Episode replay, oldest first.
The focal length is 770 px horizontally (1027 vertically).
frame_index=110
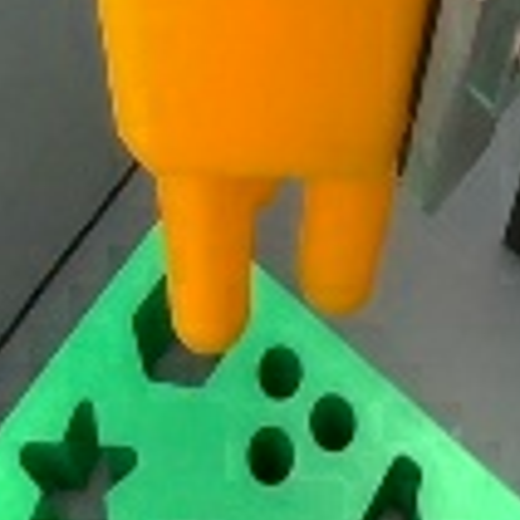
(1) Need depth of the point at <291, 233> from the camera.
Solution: 0.470 meters
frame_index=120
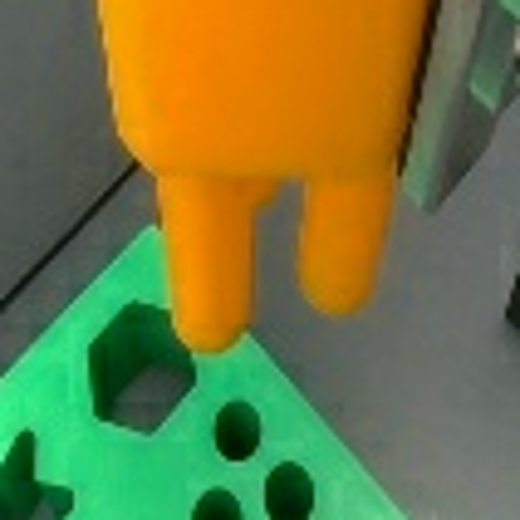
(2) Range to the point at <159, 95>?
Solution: 0.121 meters
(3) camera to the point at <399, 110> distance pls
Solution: 0.122 meters
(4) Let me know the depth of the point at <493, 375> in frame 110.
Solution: 0.428 meters
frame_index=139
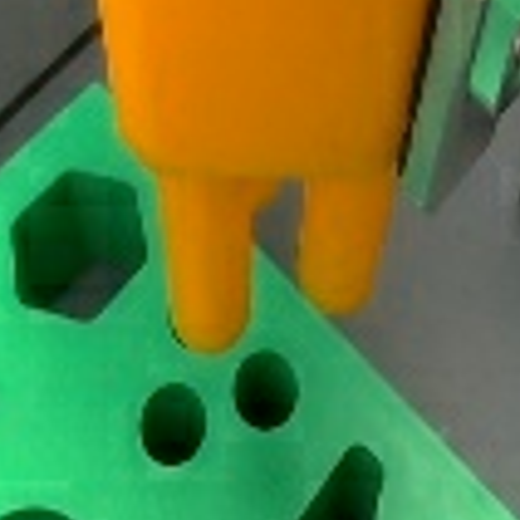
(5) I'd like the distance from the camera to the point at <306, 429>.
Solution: 0.255 meters
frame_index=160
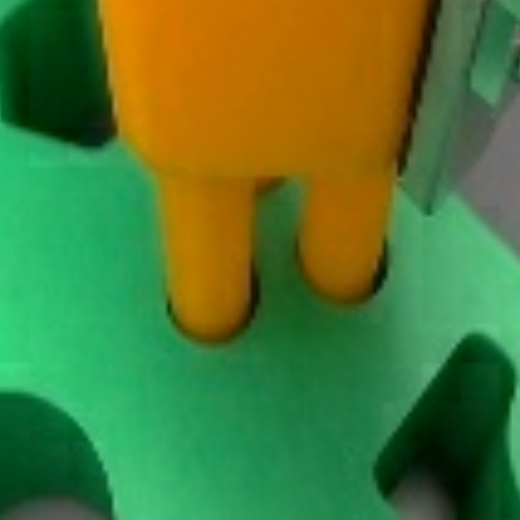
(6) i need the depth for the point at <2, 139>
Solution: 0.195 meters
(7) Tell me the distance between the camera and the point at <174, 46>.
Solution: 0.112 meters
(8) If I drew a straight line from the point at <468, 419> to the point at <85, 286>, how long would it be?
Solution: 0.096 meters
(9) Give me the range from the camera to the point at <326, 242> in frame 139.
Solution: 0.173 meters
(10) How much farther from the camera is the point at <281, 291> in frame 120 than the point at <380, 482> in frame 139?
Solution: 0.180 meters
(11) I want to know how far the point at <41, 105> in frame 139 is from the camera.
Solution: 0.379 meters
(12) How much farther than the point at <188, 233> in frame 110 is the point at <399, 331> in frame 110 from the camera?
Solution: 0.286 meters
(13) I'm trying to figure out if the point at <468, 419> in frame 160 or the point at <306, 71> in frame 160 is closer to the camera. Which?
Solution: The point at <306, 71> in frame 160
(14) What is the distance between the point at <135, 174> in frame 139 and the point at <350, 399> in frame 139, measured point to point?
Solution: 0.106 meters
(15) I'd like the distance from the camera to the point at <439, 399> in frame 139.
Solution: 0.313 meters
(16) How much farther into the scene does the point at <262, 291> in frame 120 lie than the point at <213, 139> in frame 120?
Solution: 0.309 meters
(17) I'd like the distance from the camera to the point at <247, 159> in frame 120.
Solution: 0.129 meters
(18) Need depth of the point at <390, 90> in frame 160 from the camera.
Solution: 0.114 meters
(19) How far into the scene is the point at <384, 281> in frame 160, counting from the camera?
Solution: 0.181 meters
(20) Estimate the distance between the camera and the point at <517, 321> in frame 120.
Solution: 0.416 meters
